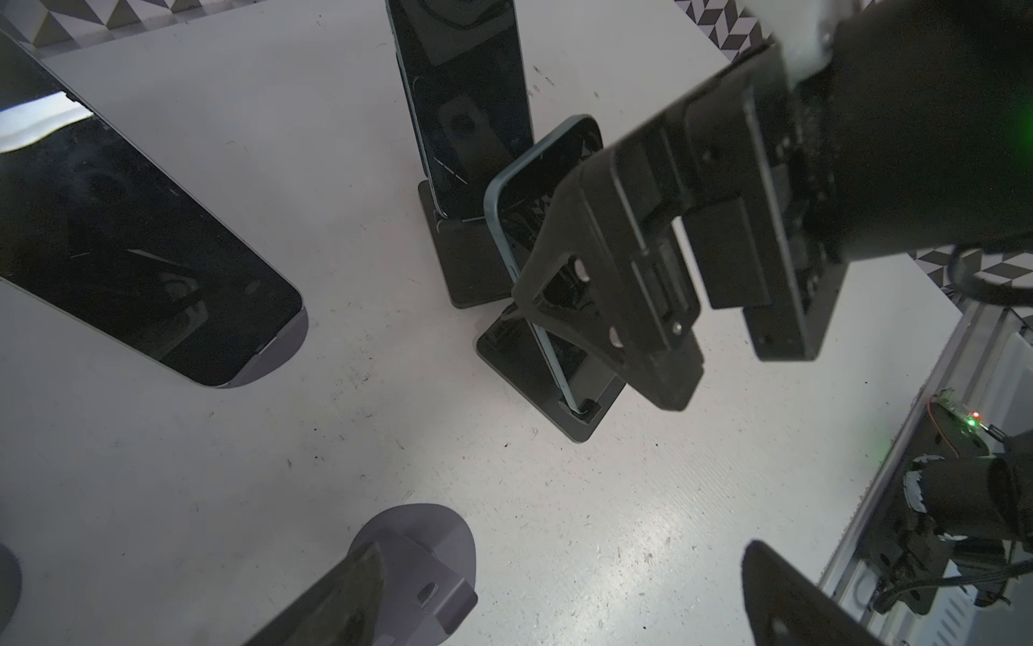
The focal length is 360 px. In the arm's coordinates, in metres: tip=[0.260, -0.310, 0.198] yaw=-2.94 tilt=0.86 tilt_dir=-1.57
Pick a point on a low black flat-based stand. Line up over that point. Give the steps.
Low black flat-based stand: pixel (582, 426)
Going straight down, the gripper lands at: (492, 515)
Offset right in the image ≈ 0.069 m
Offset up in the image ≈ 0.061 m
Image right, in the arm's axes = (cos(yaw), sin(yaw)) = (cos(-2.94), sin(-2.94)) = (-0.980, -0.200)
Image up, in the arm's axes = (-sin(yaw), cos(yaw)) = (0.200, -0.980)
Move = offset right × image right + offset up × image up = 0.069 × (-0.980, -0.200) + 0.061 × (0.200, -0.980) = (-0.055, -0.074) m
Goal = tip + move = (0.260, -0.310) + (-0.055, -0.074) = (0.205, -0.384) m
Length of the move = √((-0.055)² + (-0.074)²) = 0.092 m
Lined up before moving (within 0.02 m)? 0.092 ≥ 0.02, so no
